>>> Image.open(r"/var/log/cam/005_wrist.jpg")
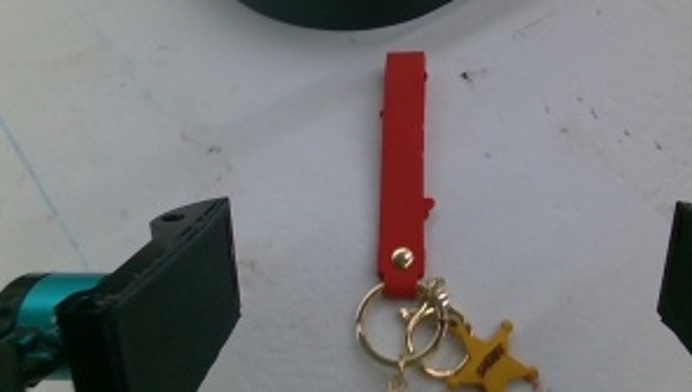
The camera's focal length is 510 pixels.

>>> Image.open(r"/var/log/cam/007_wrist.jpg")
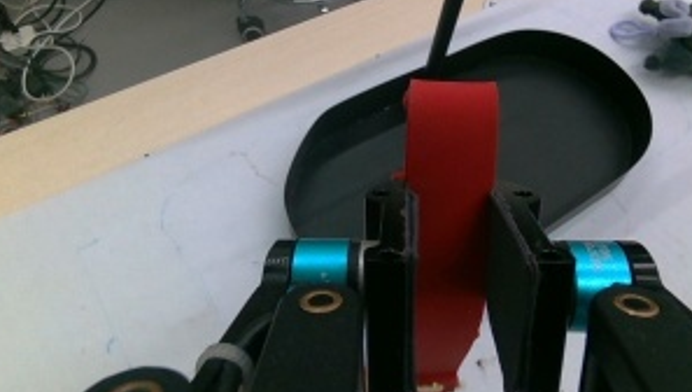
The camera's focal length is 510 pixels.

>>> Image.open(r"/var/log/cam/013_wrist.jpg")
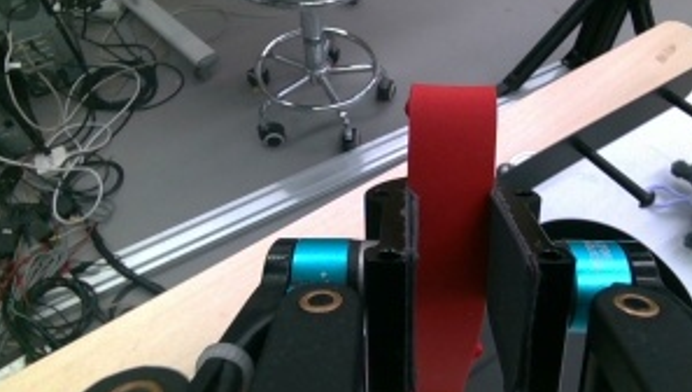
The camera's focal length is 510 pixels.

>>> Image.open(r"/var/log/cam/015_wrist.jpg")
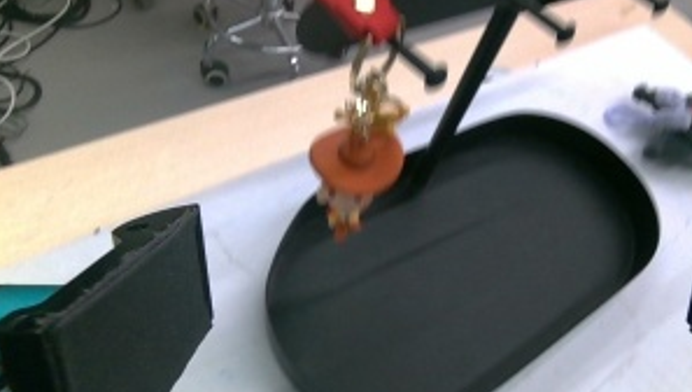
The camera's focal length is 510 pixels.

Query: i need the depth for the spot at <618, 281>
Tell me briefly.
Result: Looks like 34 cm.
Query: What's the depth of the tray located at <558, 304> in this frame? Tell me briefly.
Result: 33 cm, roughly.
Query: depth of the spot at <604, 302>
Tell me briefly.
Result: Around 31 cm.
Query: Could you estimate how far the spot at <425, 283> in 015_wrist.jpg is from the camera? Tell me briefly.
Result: Looks like 32 cm.
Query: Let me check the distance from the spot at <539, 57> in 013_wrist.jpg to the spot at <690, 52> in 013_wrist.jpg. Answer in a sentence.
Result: I'd say 83 cm.
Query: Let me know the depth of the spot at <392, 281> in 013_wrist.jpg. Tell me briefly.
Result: Maybe 8 cm.
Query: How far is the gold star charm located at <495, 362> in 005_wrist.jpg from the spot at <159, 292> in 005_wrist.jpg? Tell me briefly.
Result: 12 cm or so.
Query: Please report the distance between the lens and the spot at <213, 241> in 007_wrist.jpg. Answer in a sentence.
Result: The camera is 34 cm from the spot at <213, 241> in 007_wrist.jpg.
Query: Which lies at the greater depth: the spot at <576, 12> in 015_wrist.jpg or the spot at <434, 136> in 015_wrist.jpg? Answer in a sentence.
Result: The spot at <576, 12> in 015_wrist.jpg, it's more distant.
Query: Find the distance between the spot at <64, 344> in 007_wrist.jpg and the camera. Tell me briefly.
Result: Roughly 31 cm.
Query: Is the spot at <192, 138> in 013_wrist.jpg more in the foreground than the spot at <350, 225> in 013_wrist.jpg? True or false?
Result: False.
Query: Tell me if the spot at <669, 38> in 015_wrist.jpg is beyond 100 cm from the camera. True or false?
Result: False.
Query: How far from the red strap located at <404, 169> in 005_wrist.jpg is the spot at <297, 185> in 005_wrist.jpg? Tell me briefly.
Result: Somewhere around 4 cm.
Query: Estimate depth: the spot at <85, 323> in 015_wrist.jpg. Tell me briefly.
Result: Depth: 6 cm.
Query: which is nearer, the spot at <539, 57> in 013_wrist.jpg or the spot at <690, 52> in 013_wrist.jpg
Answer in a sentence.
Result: The spot at <690, 52> in 013_wrist.jpg is the nearer one.
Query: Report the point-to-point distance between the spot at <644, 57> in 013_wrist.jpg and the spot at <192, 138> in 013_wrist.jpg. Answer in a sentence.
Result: That's roughly 110 cm.
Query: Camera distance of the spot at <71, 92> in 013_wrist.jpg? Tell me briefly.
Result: Approximately 147 cm.
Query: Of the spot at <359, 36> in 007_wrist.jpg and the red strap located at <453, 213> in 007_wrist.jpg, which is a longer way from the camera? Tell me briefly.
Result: Farther: the spot at <359, 36> in 007_wrist.jpg
